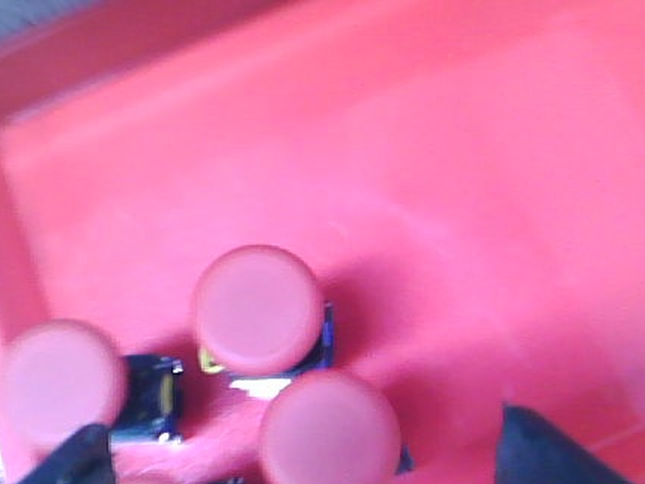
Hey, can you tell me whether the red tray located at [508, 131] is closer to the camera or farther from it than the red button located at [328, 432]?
Farther
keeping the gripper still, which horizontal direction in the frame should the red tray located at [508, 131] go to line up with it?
Left
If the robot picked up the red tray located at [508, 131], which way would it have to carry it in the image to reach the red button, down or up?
Down
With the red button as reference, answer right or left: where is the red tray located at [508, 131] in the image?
Right
